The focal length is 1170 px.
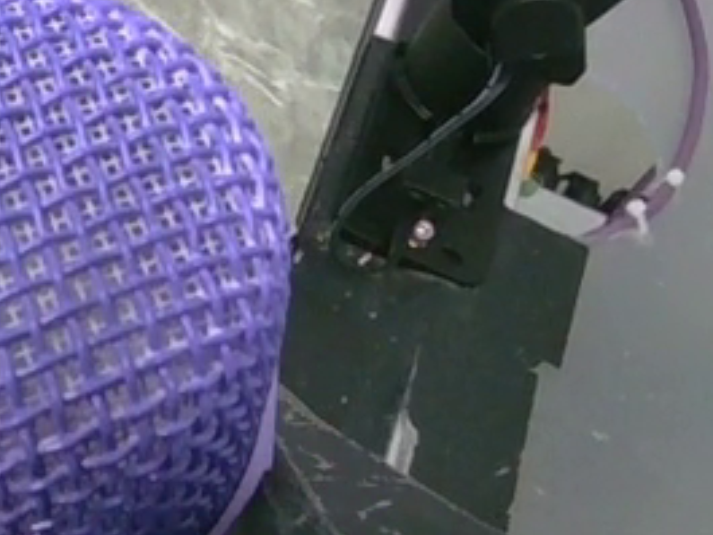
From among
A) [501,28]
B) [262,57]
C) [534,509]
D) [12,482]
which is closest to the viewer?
[12,482]

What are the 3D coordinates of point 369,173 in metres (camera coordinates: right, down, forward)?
(0.004, -0.042, 0.531)

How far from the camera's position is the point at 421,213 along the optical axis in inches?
20.91

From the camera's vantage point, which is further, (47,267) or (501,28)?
(501,28)

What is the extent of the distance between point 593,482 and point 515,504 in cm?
3.8

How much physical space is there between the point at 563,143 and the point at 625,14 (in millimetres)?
107

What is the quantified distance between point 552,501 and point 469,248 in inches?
4.34

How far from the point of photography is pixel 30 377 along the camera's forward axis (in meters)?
0.08

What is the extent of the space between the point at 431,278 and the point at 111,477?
449 mm

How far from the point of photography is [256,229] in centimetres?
8.9

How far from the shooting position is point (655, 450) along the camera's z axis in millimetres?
533

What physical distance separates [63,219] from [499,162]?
0.49 m

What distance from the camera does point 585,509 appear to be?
0.51 metres

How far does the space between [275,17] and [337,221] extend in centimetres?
11.9

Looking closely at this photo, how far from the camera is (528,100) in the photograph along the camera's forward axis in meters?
0.53

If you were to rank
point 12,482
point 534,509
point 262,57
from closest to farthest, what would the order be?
point 12,482, point 534,509, point 262,57

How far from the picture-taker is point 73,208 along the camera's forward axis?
3.18 inches

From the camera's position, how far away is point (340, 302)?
1.667ft

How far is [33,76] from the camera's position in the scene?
8.3 centimetres

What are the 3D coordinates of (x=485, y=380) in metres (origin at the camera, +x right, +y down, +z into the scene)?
(0.050, 0.047, 0.516)

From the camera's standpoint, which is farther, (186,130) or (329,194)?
(329,194)

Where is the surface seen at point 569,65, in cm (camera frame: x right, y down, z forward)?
(8.1, -8.0, 49.0)
